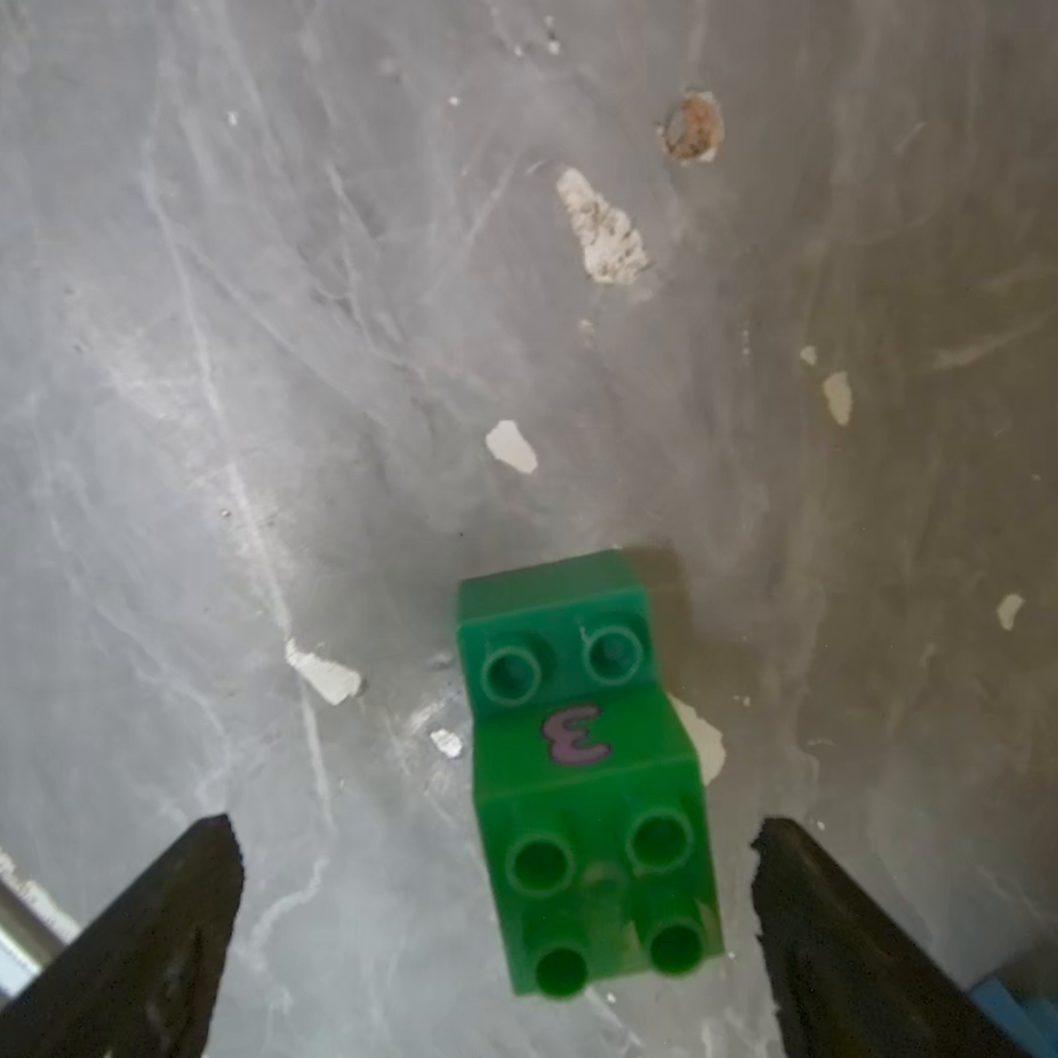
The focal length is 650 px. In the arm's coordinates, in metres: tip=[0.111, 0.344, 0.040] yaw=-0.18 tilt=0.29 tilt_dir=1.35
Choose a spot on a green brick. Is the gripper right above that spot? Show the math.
Green brick: at (587, 786)
Going straight down, the gripper lands at: (487, 856)
Gap right in the picture ≈ 0.013 m
Gap up in the picture ≈ 0.014 m
Picture right, in the arm's axes = (cos(yaw), sin(yaw)) = (cos(-0.18), sin(-0.18)) = (0.984, -0.179)
Picture up, in the arm's axes = (-sin(yaw), cos(yaw)) = (0.179, 0.984)
Move = gap right × picture right + gap up × picture up = 0.013 × (0.984, -0.179) + 0.014 × (0.179, 0.984) = (0.015, 0.011) m
Target = tip + move = (0.111, 0.344) + (0.015, 0.011) = (0.126, 0.355) m
Length of the move = √(0.015² + 0.011²) = 0.019 m
Lined up (within 0.02 m)? 0.019 < 0.02, so yes
